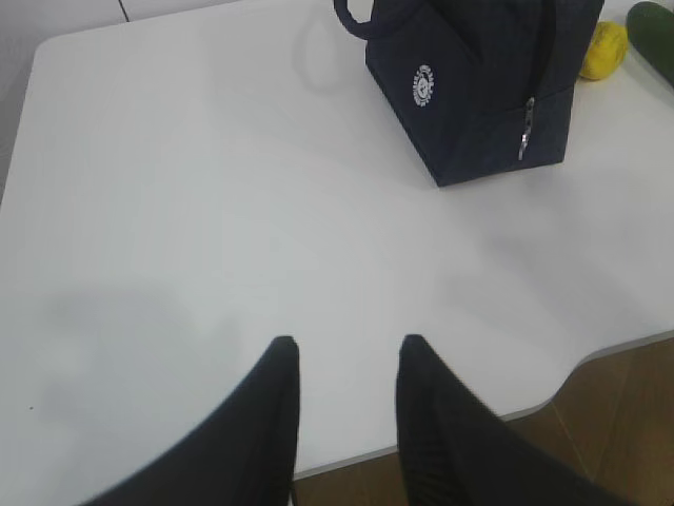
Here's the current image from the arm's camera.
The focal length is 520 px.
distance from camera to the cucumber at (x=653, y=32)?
Roughly 52.9 cm.
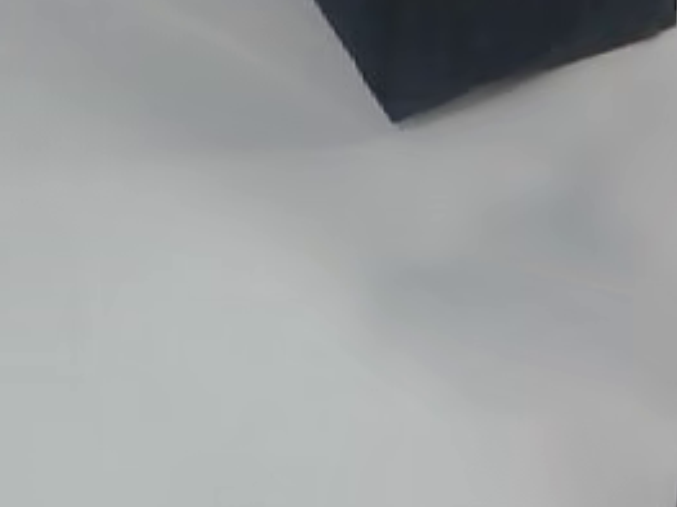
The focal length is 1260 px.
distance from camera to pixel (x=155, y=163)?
Roughly 47.9 cm.
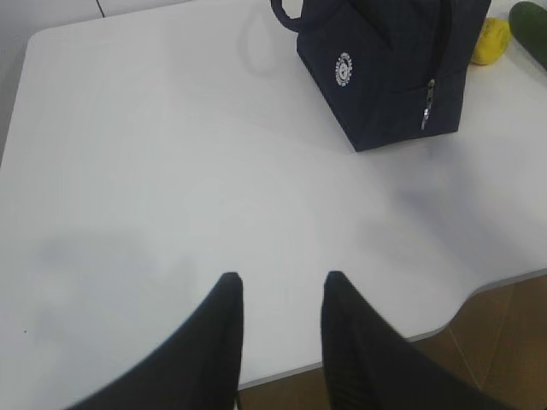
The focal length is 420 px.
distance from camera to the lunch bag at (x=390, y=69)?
Roughly 38.3 cm.
